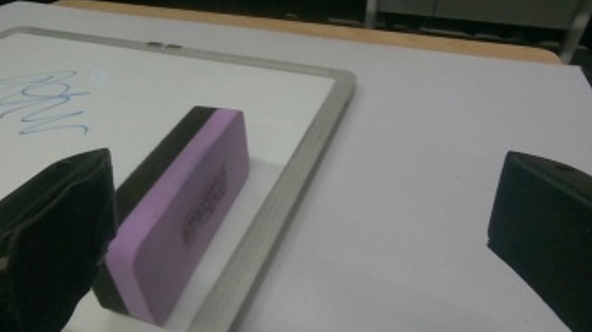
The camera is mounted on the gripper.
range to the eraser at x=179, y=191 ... 16.5 cm
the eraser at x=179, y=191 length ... 11.1 cm
